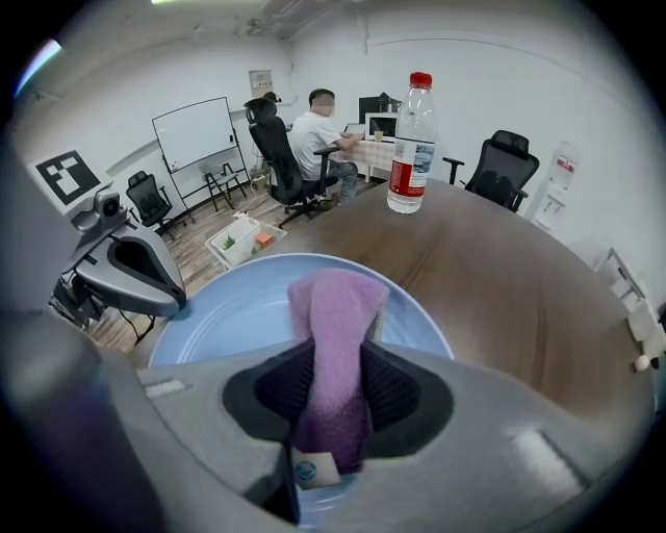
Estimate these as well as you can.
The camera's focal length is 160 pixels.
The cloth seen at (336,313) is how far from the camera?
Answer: Roughly 10.4 cm from the viewpoint.
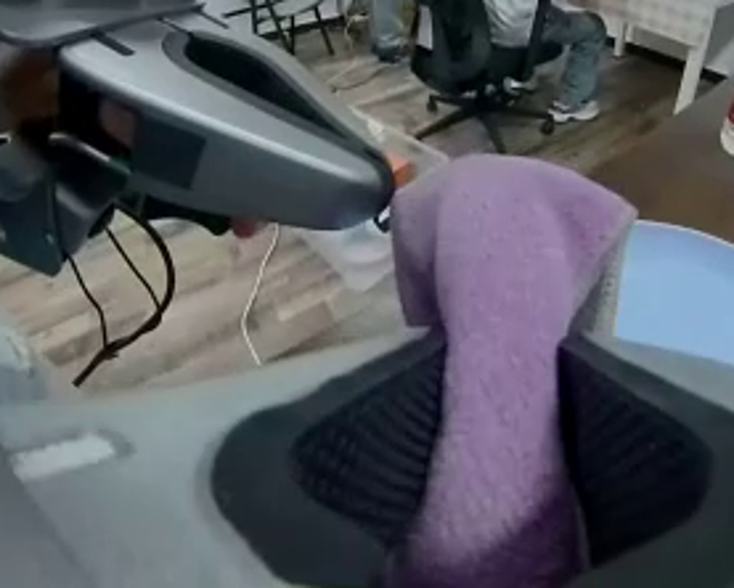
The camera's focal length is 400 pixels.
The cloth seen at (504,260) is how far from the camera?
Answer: Roughly 10.5 cm from the viewpoint.
